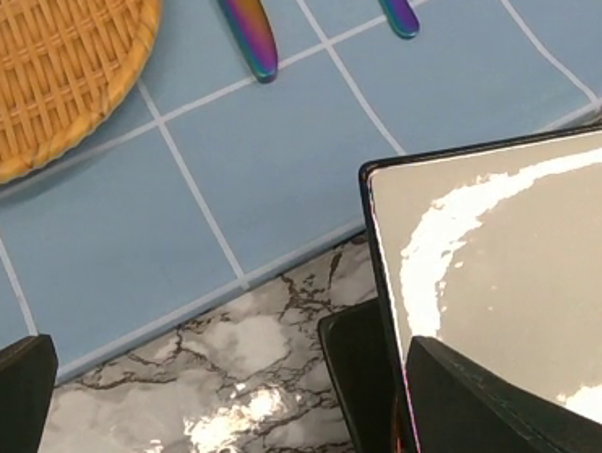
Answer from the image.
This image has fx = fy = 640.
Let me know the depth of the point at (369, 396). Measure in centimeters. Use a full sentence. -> Looking through the camera, the point at (369, 396) is about 21.6 cm away.
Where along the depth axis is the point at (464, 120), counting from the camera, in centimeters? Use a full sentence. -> From the lens, the point at (464, 120) is about 27.8 cm away.
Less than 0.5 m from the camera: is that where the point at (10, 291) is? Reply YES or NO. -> YES
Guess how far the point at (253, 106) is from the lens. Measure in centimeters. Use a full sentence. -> The point at (253, 106) lies at roughly 27.8 cm from the camera.
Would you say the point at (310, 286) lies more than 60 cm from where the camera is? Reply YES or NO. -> NO
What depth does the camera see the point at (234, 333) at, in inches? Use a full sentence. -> The point at (234, 333) is at a depth of 9.7 in.
